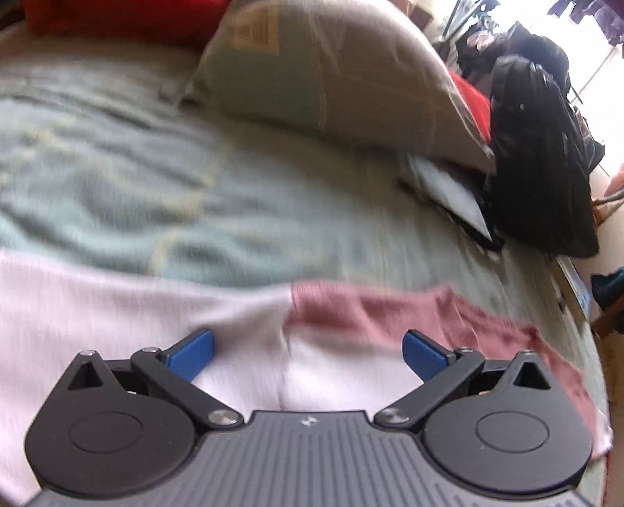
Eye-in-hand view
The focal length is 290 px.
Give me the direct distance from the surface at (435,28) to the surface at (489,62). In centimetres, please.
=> 49.4
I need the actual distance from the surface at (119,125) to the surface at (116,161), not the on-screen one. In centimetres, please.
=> 5.4
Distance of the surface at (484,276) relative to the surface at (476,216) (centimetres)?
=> 14.4
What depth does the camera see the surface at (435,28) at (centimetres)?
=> 121.9
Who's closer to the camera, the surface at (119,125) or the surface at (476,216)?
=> surface at (119,125)
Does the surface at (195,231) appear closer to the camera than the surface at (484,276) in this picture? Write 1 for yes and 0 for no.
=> 1
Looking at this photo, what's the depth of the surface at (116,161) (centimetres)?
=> 17.6
